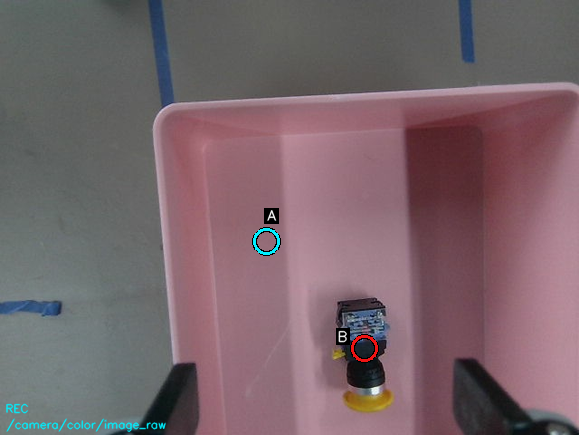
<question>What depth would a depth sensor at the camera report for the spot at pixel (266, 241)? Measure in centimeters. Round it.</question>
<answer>about 33 cm</answer>
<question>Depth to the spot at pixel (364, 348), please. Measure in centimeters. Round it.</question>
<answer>about 31 cm</answer>
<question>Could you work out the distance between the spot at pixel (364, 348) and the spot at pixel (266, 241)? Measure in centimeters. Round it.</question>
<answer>about 11 cm</answer>
